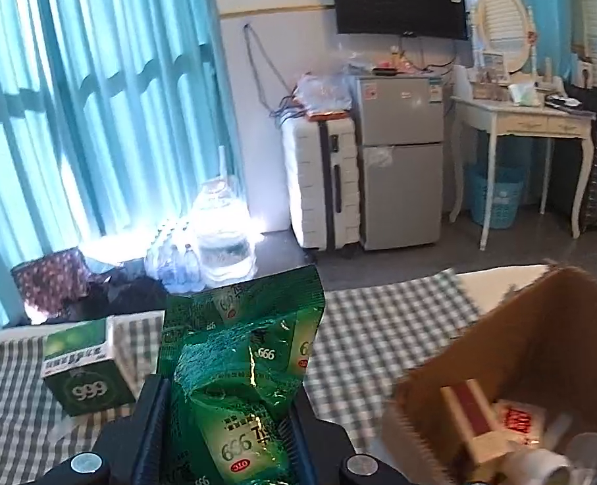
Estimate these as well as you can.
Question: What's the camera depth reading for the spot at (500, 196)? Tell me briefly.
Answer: Somewhere near 1.87 meters.

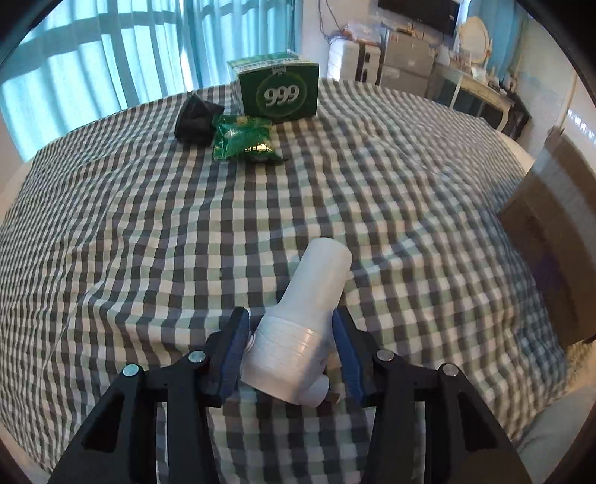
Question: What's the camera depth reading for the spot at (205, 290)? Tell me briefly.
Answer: Somewhere near 0.14 meters.

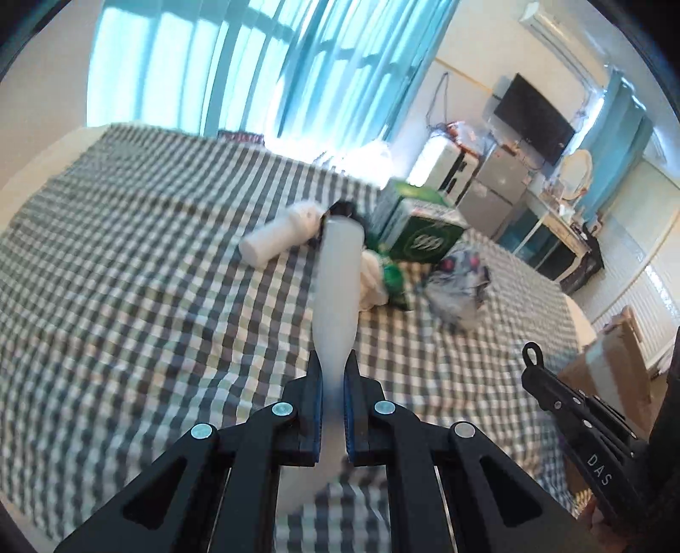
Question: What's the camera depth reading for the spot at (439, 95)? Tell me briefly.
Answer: Somewhere near 1.29 meters.

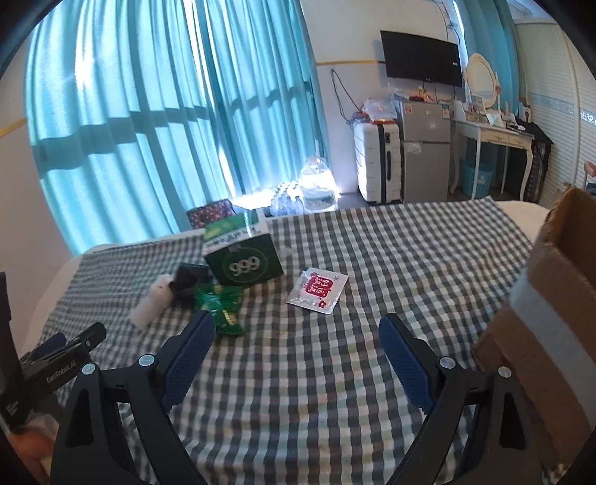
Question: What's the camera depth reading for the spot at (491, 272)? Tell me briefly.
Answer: Somewhere near 0.24 meters.

